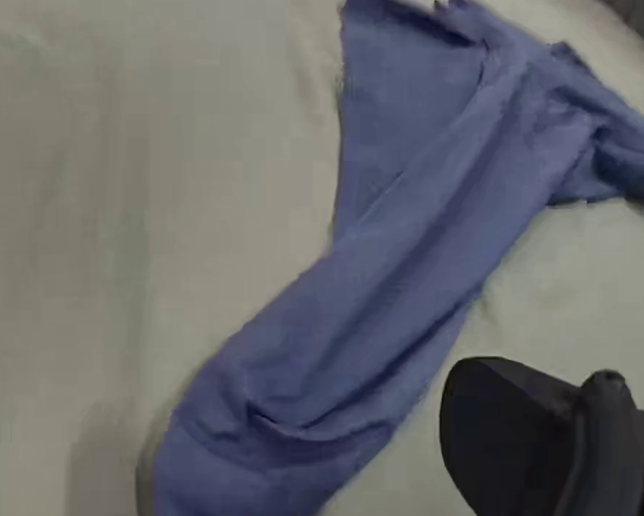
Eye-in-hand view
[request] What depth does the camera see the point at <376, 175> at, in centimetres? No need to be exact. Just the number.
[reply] 23
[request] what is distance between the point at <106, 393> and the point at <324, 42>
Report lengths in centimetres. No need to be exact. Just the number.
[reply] 29
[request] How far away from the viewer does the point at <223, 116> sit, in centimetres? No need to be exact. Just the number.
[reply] 22
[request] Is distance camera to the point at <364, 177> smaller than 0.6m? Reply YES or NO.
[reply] YES
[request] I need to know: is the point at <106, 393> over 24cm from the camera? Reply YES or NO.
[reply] NO
